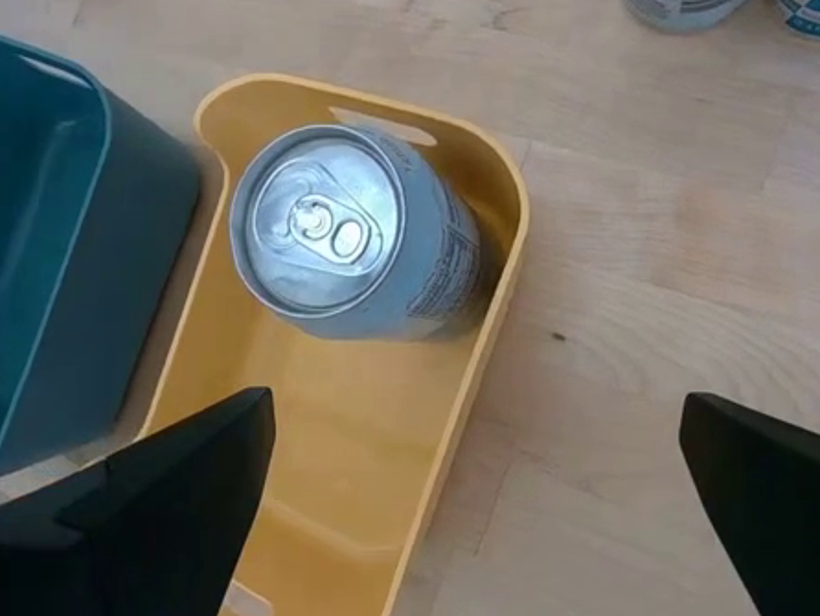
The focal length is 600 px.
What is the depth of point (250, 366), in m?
0.304
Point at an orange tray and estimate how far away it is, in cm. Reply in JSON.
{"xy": [374, 396], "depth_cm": 28.6}
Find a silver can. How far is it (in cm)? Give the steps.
Pixel: (353, 230)
Edges: (358, 127), (358, 337)
Apparent size = 337 - 127 = 210 px
Actual size ≈ 5.9 cm
Distance = focal length * actual size / apparent size = 600 * 5.9 / 210 = 16.9 cm
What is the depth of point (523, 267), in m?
0.272
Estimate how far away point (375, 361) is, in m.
0.288
